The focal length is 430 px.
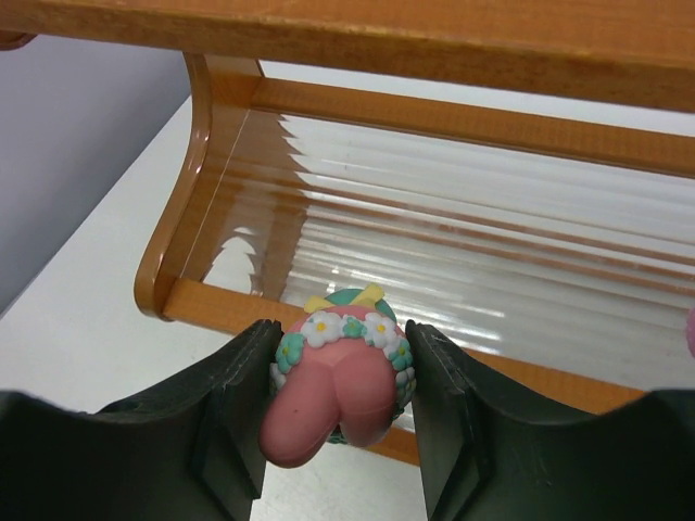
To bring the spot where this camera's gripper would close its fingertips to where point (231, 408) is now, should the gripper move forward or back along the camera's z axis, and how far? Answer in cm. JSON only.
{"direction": "back", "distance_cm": 6.4}

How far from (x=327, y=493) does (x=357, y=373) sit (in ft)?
0.798

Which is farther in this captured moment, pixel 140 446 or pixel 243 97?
pixel 243 97

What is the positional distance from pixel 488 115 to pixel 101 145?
1.284 feet

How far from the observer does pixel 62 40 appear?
0.357 metres

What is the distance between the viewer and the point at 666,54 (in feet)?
0.202

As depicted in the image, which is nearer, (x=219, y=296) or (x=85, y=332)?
(x=219, y=296)

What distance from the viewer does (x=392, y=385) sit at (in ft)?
0.367

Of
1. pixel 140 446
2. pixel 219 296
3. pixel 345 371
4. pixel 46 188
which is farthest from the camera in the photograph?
pixel 46 188

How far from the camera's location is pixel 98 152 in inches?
17.09

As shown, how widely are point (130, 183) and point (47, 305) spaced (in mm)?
137

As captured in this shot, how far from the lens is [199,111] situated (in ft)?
0.674

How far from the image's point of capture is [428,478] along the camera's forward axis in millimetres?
106

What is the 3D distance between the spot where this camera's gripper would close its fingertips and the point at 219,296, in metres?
0.074

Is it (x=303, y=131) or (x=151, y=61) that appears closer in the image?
(x=303, y=131)

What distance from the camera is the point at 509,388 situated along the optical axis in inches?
3.33

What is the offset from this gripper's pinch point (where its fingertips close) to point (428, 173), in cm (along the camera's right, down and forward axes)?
(4.5, -6.2, 6.8)

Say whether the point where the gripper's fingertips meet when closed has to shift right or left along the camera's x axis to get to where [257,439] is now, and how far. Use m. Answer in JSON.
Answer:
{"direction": "left", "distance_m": 0.019}

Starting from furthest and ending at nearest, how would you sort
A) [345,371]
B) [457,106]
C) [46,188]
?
[46,188] → [457,106] → [345,371]

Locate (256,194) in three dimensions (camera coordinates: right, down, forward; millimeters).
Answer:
(-47, -34, 227)

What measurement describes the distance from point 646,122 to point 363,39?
16.46 inches

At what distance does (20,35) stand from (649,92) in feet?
0.470

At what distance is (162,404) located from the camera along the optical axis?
0.073 m

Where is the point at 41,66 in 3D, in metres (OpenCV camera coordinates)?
(-0.253, -0.161, 0.353)

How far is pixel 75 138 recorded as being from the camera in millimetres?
406

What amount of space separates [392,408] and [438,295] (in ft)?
0.447

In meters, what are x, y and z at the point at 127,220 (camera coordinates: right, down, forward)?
(-0.210, -0.037, 0.411)
